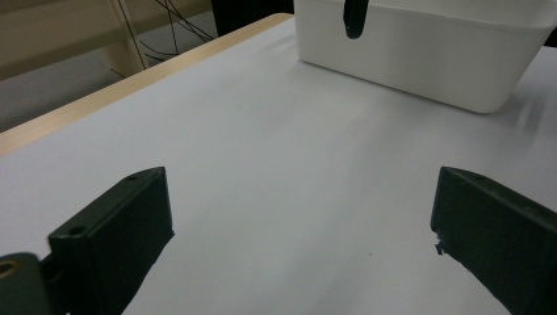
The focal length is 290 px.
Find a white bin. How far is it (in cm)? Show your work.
Location: (445, 49)
Opposite edges: (300, 56), (534, 56)
Apparent span = 534 - 300 = 234 px
Real span: about 26.0 cm
Distance = focal length * real span / apparent span = 290 * 26.0 / 234 = 32.2 cm
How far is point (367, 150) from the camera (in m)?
0.285
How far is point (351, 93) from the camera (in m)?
0.366
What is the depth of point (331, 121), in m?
0.323
